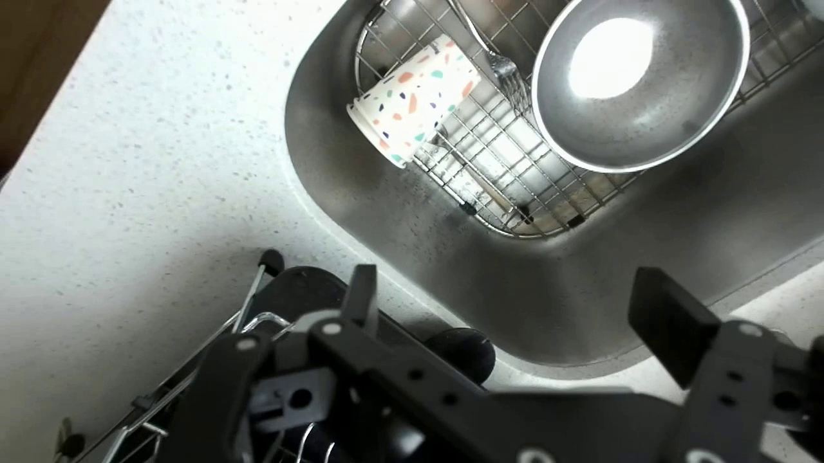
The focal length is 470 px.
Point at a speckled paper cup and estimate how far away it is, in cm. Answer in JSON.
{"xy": [418, 99], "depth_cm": 45.2}
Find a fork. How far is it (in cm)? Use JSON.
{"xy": [508, 77], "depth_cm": 51.5}
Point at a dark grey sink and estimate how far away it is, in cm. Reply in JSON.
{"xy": [418, 224], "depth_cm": 50.5}
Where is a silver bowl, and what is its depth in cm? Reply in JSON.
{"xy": [638, 122], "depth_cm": 50.5}
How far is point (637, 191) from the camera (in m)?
0.58
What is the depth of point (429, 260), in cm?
47.2
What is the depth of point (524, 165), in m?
0.58
